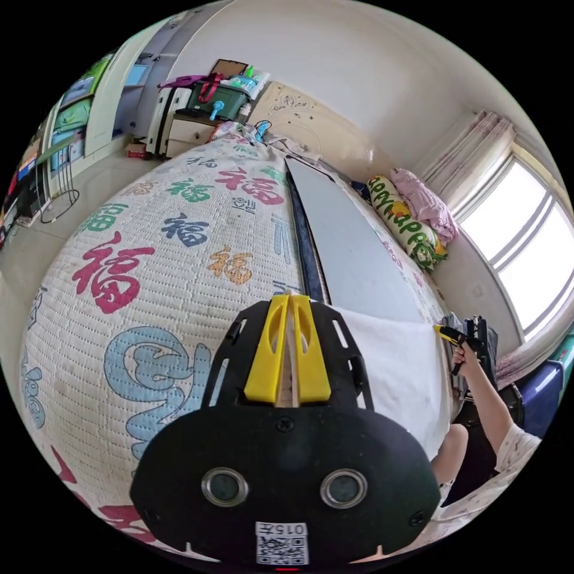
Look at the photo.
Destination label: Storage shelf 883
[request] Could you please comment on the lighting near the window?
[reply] The window is very bright and looks overexposed.
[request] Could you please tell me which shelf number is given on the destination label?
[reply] Shelf 883
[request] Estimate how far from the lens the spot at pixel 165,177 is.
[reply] Approximately 39.2 cm
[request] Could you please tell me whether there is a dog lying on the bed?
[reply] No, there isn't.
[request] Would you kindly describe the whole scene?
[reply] This is a fisheye view of a bedroom, with a black and yellow gripper in front of a bed covered in colorful Chinese characters. A long pale board lies on the bed, and rolled-up bedding sits near a bright window. A person's arm is visible on the right, and a suitcase and shelves stand in the background on the left.
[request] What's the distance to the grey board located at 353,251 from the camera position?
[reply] Approximately 61.7 cm
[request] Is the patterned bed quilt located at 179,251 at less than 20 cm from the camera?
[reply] No
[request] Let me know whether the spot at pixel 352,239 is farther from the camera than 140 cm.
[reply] No
